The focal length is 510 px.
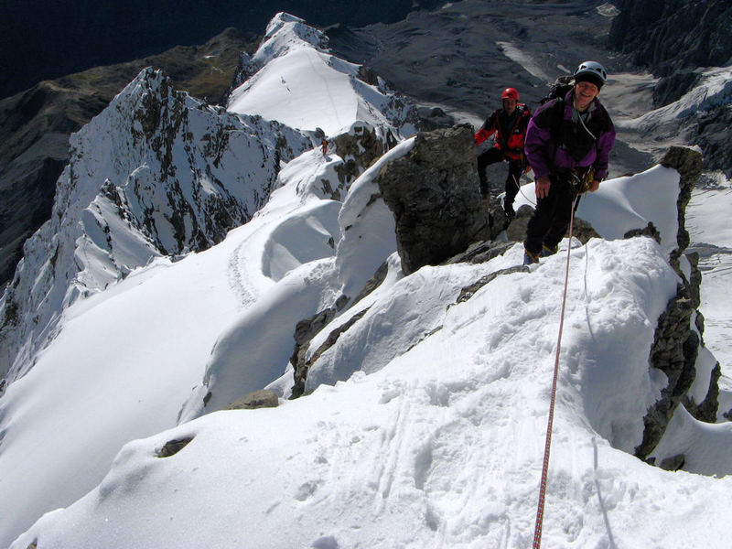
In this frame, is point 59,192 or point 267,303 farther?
point 59,192

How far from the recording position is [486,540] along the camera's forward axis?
2963 mm

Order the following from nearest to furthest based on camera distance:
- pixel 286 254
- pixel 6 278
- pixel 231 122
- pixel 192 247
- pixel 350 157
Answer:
pixel 286 254 → pixel 350 157 → pixel 192 247 → pixel 231 122 → pixel 6 278

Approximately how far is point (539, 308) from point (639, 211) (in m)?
7.95

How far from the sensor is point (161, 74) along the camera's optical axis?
4197cm

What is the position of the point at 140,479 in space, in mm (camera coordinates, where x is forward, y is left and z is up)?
(3951, 1763, -1606)

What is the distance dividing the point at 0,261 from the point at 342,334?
60555mm

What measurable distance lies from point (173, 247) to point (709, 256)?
59.0 m

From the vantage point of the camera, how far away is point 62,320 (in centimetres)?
2253

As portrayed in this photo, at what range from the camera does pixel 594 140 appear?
584 centimetres

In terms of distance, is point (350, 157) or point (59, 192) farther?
point (59, 192)

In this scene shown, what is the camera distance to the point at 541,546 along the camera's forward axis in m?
2.89

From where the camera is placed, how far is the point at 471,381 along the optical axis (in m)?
4.12

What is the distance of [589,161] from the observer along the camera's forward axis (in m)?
5.99

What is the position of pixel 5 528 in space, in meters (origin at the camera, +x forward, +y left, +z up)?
(10.16, 7.24, -5.10)

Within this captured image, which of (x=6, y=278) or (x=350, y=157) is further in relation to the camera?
(x=6, y=278)

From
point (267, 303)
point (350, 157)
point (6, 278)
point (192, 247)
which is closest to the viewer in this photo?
point (267, 303)

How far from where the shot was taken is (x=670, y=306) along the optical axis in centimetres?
488

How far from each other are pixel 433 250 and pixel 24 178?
229ft

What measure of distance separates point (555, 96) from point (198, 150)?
40.3m

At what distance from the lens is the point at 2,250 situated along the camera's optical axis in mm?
56375

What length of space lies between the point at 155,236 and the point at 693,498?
3703 centimetres

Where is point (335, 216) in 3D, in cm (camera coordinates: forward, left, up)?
(2059, 125, 237)
